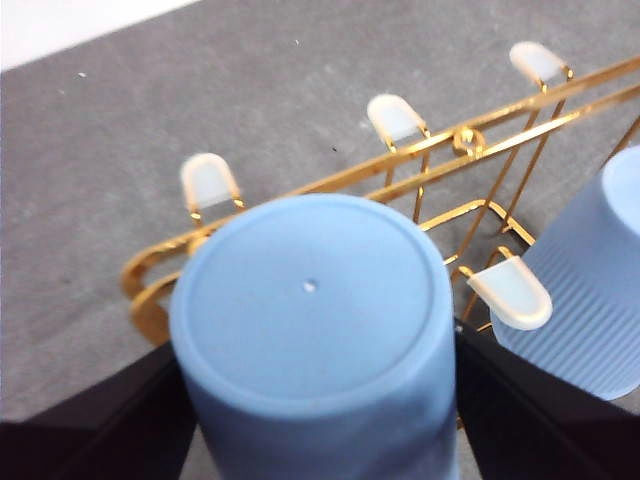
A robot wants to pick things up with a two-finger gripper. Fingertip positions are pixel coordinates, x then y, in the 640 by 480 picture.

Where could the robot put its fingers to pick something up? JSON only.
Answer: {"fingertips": [[177, 234], [267, 205]]}

